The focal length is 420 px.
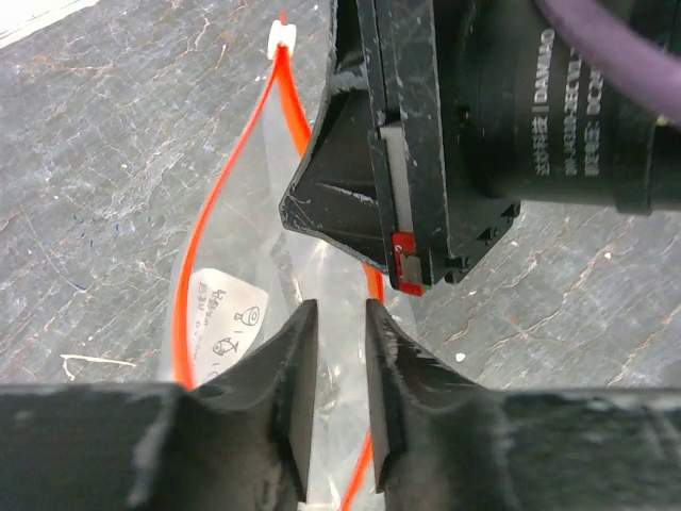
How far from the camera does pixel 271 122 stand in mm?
416

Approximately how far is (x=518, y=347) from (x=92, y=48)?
538 millimetres

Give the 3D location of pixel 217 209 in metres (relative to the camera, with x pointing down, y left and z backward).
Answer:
(-0.043, 0.122, -0.391)

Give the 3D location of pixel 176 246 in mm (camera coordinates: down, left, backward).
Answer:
(-8, 158, -382)

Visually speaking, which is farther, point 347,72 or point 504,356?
point 504,356

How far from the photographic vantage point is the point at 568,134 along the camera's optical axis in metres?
0.083

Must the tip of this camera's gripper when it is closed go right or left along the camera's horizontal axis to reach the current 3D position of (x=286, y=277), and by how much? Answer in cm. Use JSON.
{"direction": "left", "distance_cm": 5.1}

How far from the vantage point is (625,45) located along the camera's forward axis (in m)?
0.072

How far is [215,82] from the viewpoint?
435mm

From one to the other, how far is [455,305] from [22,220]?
418 mm

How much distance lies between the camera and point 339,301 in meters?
0.357

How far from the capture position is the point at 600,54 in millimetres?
74

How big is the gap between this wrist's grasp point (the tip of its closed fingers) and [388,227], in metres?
0.045

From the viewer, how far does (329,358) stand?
34.4 centimetres

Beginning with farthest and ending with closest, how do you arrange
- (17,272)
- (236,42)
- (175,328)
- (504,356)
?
1. (236,42)
2. (17,272)
3. (175,328)
4. (504,356)

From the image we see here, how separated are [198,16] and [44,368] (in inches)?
15.54

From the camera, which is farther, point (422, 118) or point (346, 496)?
point (346, 496)

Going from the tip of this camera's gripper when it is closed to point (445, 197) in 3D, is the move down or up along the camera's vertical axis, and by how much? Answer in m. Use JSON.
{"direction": "up", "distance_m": 0.033}

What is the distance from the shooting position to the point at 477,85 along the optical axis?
0.303ft

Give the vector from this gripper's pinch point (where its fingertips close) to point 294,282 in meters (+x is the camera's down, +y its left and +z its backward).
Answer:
(0.005, 0.044, -0.216)

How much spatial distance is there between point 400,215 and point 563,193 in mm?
40

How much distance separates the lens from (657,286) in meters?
0.345

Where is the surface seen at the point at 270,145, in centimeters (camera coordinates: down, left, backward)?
(-10.8, 7.5, -40.8)

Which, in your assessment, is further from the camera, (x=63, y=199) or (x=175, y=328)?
(x=63, y=199)

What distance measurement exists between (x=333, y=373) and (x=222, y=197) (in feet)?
0.633

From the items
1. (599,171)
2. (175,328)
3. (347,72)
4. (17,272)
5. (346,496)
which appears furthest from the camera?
(17,272)

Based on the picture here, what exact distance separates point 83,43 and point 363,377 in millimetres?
475
